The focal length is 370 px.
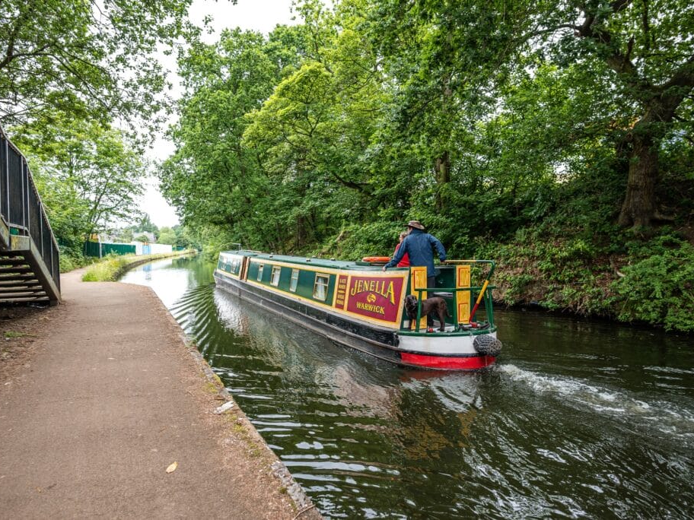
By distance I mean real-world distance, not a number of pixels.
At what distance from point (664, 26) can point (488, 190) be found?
19.1ft

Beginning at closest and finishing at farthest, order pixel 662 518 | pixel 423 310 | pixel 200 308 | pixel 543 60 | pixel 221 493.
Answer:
pixel 221 493 < pixel 662 518 < pixel 423 310 < pixel 543 60 < pixel 200 308

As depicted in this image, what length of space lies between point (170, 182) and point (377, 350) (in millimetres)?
19319

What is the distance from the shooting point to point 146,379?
410 cm

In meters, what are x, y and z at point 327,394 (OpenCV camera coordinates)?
(-0.27, 1.85, 5.02)

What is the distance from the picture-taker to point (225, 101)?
63.4 ft

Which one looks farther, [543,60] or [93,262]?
[93,262]

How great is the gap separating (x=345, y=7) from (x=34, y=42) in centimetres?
1137

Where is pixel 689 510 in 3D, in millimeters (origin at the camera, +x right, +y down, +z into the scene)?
(2561, 1874, 2772)

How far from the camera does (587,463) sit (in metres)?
3.35

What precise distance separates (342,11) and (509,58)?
34.5 ft

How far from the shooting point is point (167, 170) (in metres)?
21.4

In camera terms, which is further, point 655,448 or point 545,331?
point 545,331

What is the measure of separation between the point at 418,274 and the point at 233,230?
18439mm

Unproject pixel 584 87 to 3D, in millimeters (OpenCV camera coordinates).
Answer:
(5382, -3906, 8367)

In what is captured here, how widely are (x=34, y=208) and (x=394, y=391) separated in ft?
23.9

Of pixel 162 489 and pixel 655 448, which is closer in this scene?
pixel 162 489

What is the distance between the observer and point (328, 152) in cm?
1610

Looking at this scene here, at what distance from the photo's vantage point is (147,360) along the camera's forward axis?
476 cm

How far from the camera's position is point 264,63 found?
2033 centimetres

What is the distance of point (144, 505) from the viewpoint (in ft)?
7.03

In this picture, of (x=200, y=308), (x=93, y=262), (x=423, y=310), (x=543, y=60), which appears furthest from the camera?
(x=93, y=262)

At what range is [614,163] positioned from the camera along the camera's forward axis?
10411 mm
